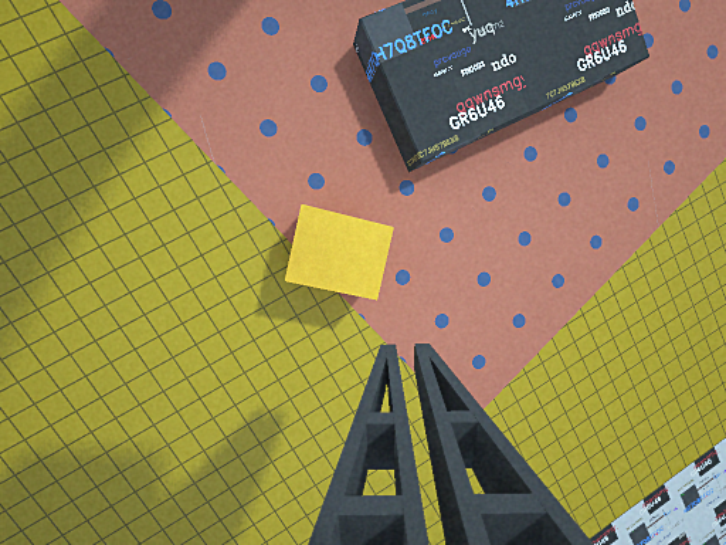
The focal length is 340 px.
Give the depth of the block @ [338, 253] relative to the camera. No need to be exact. About 15 cm.
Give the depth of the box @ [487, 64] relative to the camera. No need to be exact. About 17 cm.
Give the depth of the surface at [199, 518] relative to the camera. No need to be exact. About 18 cm.
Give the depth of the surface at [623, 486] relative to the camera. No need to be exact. About 23 cm.
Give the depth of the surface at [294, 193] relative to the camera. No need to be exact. About 18 cm.
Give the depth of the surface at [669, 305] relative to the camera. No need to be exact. About 23 cm.
